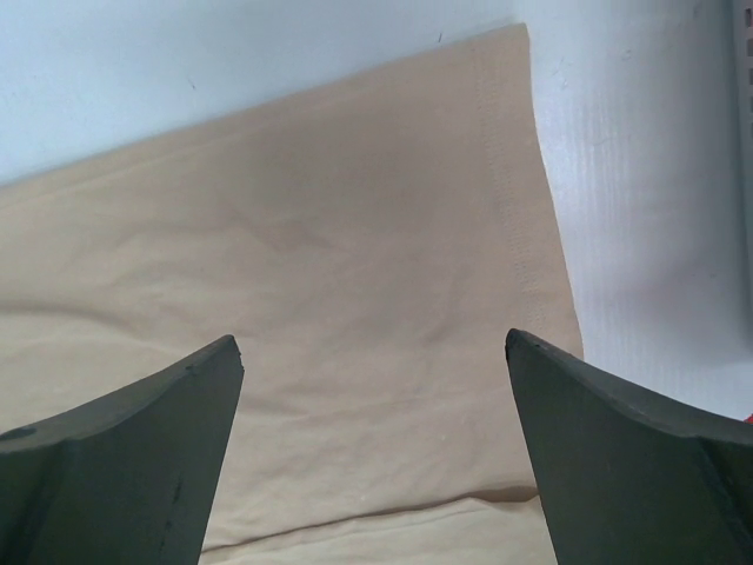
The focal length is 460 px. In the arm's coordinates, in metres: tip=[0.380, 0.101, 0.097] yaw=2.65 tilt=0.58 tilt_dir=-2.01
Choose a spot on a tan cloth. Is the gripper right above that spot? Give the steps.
Tan cloth: pixel (359, 226)
Going straight down, the gripper lands at: (381, 274)
Offset right in the image ≈ -0.011 m
Offset up in the image ≈ 0.025 m
Image right, in the arm's axes = (cos(yaw), sin(yaw)) = (cos(2.65), sin(2.65)) = (-0.882, 0.472)
Image up, in the arm's axes = (-sin(yaw), cos(yaw)) = (-0.472, -0.882)
Move = offset right × image right + offset up × image up = -0.011 × (-0.882, 0.472) + 0.025 × (-0.472, -0.882) = (-0.002, -0.027) m
New position = tip + move = (0.380, 0.101) + (-0.002, -0.027) = (0.378, 0.074) m
Distance to move = √((-0.002)² + (-0.027)²) = 0.027 m
Lined up (within 0.02 m)? 0.027 ≥ 0.02, so no
